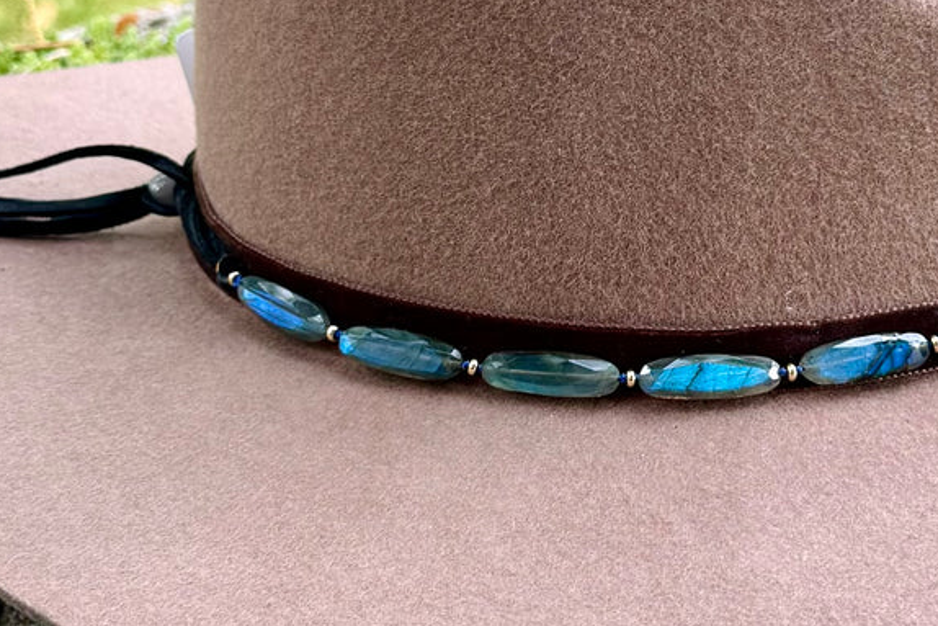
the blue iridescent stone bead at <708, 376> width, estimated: 1.0 cm
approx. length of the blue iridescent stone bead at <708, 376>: 2.8 cm
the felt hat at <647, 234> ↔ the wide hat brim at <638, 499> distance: 5.0 cm
